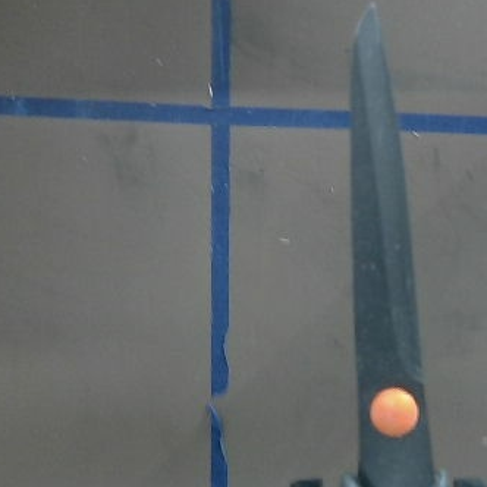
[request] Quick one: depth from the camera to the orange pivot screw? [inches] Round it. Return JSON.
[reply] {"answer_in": 6}
